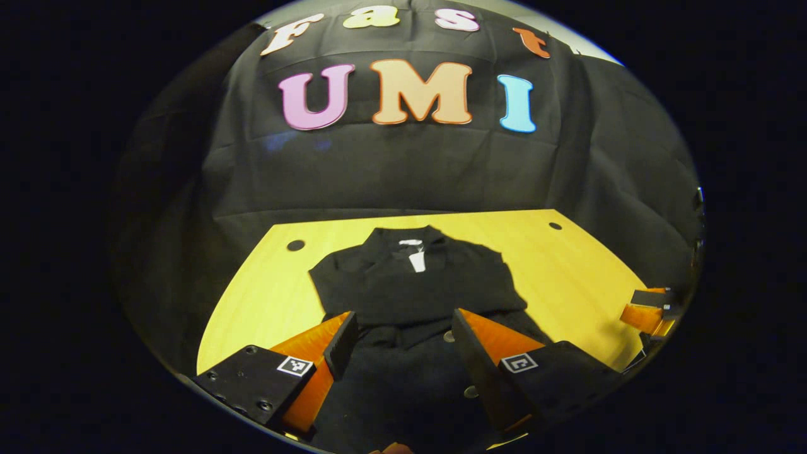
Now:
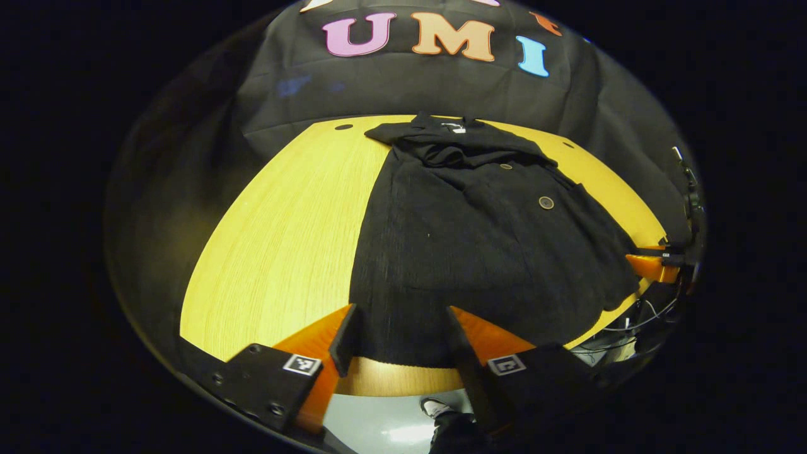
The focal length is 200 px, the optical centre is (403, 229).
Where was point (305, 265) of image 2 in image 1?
out of view
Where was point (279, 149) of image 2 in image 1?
[250, 235]
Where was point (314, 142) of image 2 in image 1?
[261, 269]
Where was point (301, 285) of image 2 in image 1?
out of view
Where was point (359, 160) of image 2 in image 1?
[292, 323]
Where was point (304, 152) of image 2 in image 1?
[250, 288]
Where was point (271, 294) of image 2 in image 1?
out of view
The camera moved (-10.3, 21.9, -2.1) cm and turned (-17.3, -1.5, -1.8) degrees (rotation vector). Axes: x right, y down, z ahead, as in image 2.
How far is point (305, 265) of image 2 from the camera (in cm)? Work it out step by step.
Match in image 1: out of view, so can't triangulate
Depth by eye ≈ 16.7 cm
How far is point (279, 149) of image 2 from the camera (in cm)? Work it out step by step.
Match in image 1: (250, 235)
Lens distortion: too large to triangulate
Depth by eye ≈ 73.4 cm
